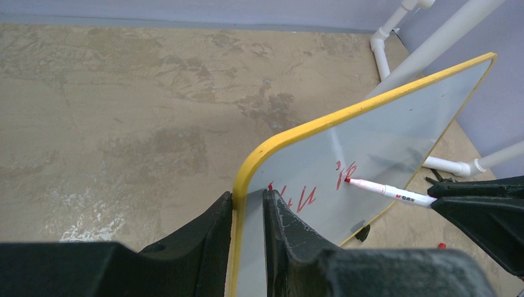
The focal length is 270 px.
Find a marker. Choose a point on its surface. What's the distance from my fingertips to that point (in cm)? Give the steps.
Where the fingertips would meet: pixel (251, 194), depth ≈ 14.8 cm
Marker: pixel (388, 191), depth ≈ 22.4 cm
Ahead = object depth − fingertip depth = 22.4 − 14.8 = 7.6 cm
Right of the fingertips ≈ 11.1 cm
Down from the fingertips ≈ 1.0 cm
Distance = √(ahead² + right² + down²) = √(7.6² + 11.1² + 1.0²) = 13.5 cm
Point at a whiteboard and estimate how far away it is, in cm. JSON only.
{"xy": [372, 142], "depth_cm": 21.3}
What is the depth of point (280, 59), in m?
0.568
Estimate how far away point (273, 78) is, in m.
0.531
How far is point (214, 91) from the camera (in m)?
0.462
